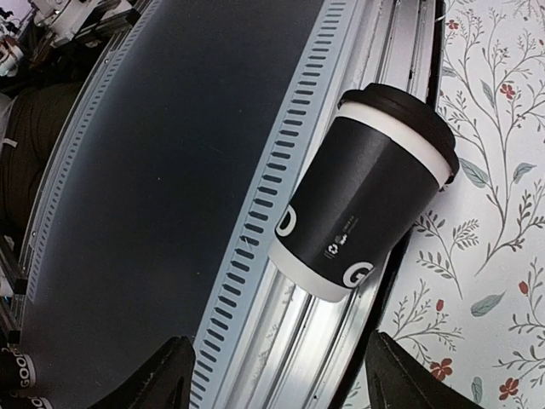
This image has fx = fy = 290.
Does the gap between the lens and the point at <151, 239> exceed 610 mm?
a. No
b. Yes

a. No

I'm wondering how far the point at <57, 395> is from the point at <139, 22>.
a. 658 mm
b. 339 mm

a. 658 mm

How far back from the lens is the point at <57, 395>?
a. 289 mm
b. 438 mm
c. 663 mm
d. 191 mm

a. 289 mm

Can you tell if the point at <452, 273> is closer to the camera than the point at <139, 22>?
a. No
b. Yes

b. Yes

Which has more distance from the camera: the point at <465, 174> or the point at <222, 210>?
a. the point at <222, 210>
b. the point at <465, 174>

a. the point at <222, 210>

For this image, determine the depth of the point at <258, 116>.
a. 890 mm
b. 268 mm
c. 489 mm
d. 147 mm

b. 268 mm

